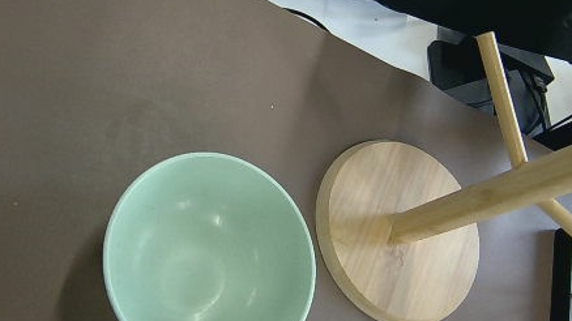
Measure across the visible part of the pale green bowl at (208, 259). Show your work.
Actual size ≈ 13.3 cm
Edge pixels: (103, 265), (314, 265)
Size in pixels = 314 − 103 = 211 px
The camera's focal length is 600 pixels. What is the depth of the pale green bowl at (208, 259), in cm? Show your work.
Distance from the camera = focal length × actual size ÷ size in pixels = 600 × 13.3 ÷ 211 = 37.8 cm
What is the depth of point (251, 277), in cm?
40.2
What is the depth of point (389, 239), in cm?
46.8
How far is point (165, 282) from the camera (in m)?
0.389
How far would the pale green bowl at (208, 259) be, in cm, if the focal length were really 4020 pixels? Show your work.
Distance from the camera = focal length × actual size ÷ size in pixels = 4020 × 13.3 ÷ 211 = 253.4 cm
